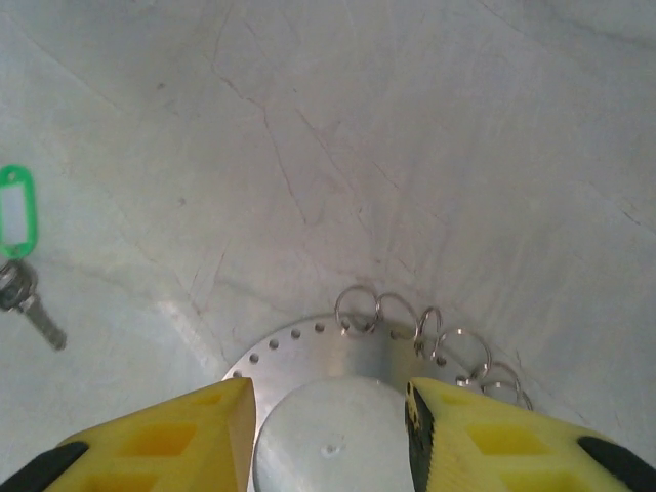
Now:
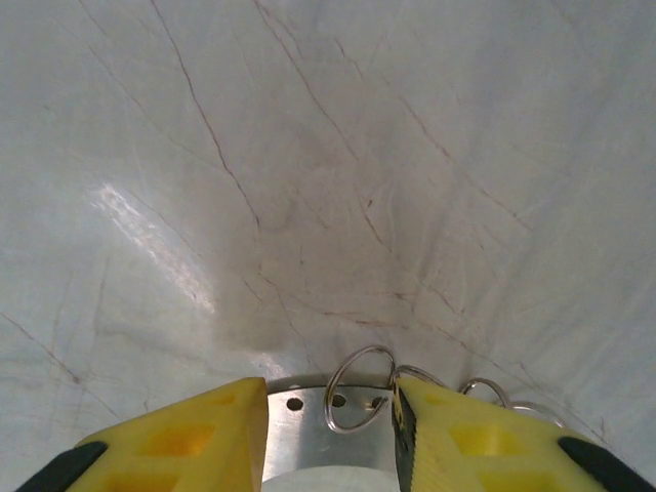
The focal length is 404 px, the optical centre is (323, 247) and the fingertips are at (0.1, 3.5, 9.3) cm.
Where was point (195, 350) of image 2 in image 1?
[266, 294]
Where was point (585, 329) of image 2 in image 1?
[489, 283]
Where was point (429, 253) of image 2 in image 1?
[393, 237]
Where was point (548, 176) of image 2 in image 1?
[449, 196]
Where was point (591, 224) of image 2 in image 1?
[477, 221]
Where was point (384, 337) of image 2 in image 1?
[371, 287]
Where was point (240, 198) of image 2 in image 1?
[297, 209]
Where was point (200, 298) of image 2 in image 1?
[272, 263]
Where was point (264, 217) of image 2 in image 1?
[308, 218]
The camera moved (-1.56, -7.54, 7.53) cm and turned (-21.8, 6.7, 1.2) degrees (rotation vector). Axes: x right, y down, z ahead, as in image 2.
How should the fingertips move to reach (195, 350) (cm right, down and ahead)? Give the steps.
In image 1: (266, 294)
Lens distortion: small
Corrected for the turn = (266, 294) rotated by (21.8, -6.7, -1.2) degrees = (213, 138)
Disparity in y = 138 − 350 = -212 px
Pixels from centre = 138 − 247 = -109 px
Depth = (focal length × move down − pixels from centre × move ahead) ÷ disparity = (404 × (-7.54) − (-109) × 7.53) ÷ (-212) = (-3046.16 − (-820.77)) ÷ (-212) = -2225.39 ÷ (-212) = 10.5 cm
Right of the camera = (x − centre x) × depth ÷ focal length = (195 − 323) × 10.5 ÷ 404 = -3.3 cm
Down from the camera = (y − centre y) × depth ÷ focal length = (350 − 247) × 10.5 ÷ 404 = 2.7 cm
From the fingertips = (right, down, depth) − fingertips = (-3.3, 2.7, 10.5) − (0.1, 3.5, 9.3) = (-3.4, -0.8, 1.2) cm
Between the fingers? maybe
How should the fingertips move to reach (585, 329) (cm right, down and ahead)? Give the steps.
In image 1: (489, 283)
Lens distortion: small
Corrected for the turn = (489, 283) rotated by (21.8, -6.7, -1.2) degrees = (440, 124)
Disparity in y = 124 − 329 = -205 px
Pixels from centre = 124 − 247 = -123 px
Depth = (focal length × move down − pixels from centre × move ahead) ÷ disparity = (404 × (-7.54) − (-123) × 7.53) ÷ (-205) = (-3046.16 − (-926.19)) ÷ (-205) = -2119.97 ÷ (-205) = 10.3 cm
Right of the camera = (x − centre x) × depth ÷ focal length = (585 − 323) × 10.3 ÷ 404 = 6.7 cm
Down from the camera = (y − centre y) × depth ÷ focal length = (329 − 247) × 10.3 ÷ 404 = 2.1 cm
From the fingertips = (right, down, depth) − fingertips = (6.7, 2.1, 10.3) − (0.1, 3.5, 9.3) = (6.6, -1.4, 1.0) cm
Between the fingers? no
